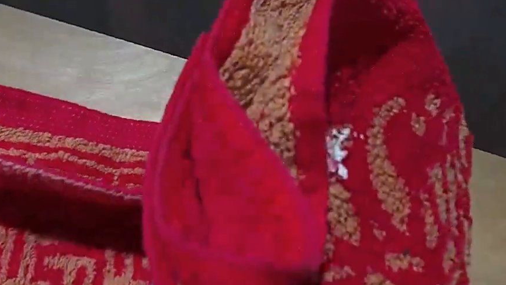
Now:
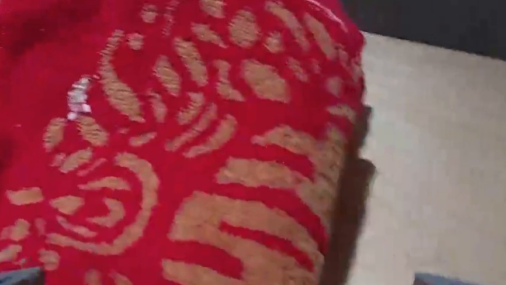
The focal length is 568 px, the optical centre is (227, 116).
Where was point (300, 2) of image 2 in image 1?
moved
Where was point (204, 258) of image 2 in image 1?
out of view
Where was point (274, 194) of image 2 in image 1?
out of view
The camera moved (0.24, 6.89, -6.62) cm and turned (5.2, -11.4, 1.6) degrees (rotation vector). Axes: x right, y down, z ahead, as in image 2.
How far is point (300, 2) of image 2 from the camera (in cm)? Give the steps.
In image 1: it moved, so can't triangulate
Depth by eye ≈ 21.7 cm
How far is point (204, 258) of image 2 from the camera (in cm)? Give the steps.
In image 1: out of view, so can't triangulate
Depth by eye ≈ 16.0 cm
